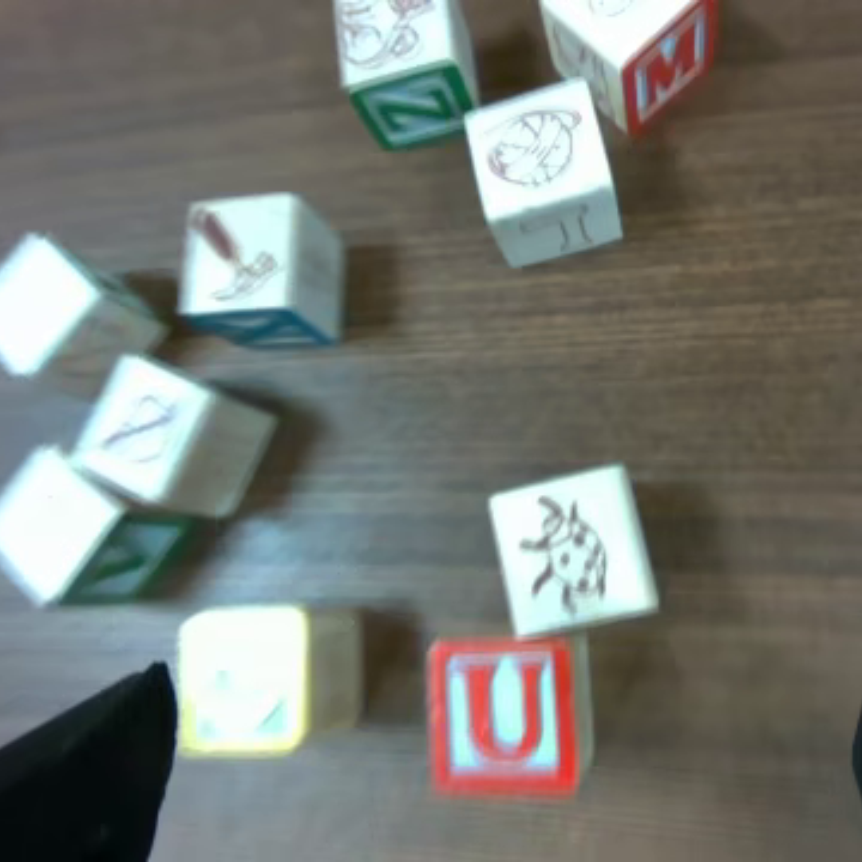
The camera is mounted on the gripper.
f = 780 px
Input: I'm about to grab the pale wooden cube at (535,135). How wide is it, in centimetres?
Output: 3 centimetres
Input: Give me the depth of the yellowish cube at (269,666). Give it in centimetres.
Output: 17 centimetres
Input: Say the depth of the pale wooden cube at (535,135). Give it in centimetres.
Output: 18 centimetres
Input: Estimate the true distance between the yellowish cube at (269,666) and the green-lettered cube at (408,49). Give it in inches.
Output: 6 inches
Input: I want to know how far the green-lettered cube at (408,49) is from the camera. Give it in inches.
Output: 8 inches
